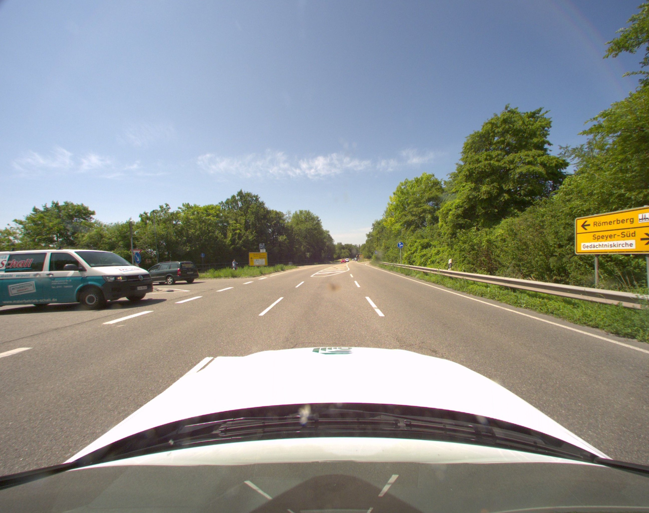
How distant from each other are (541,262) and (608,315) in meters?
5.05

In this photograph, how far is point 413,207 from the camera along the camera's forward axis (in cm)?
3012

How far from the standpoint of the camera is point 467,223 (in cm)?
1650

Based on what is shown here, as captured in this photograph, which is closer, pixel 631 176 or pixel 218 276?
pixel 631 176

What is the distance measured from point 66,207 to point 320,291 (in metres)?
41.5

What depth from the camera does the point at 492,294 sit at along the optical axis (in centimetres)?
816

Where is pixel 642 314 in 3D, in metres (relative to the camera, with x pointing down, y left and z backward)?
(1.03, -5.53, -4.28)

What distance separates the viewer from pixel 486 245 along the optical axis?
12208 mm

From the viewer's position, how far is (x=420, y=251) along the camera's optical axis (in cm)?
2297

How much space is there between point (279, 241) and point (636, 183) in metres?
50.9

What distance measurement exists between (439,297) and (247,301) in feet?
22.0

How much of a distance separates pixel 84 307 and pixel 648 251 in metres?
15.9

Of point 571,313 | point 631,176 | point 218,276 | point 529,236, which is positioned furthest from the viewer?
point 218,276

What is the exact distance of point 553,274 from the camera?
31.1 feet

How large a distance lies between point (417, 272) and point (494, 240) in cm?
542

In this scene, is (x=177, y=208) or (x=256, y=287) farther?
(x=177, y=208)

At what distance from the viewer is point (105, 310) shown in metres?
7.23

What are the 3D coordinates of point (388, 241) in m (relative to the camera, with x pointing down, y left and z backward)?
(-2.27, -10.11, -41.28)

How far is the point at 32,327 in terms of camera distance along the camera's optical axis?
5580mm

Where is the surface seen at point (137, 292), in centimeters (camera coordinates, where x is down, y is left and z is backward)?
(122, 635, -806)

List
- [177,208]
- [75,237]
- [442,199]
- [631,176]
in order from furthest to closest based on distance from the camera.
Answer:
[177,208] > [75,237] > [442,199] > [631,176]

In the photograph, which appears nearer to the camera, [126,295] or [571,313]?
[571,313]

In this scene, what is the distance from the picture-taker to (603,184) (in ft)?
27.0
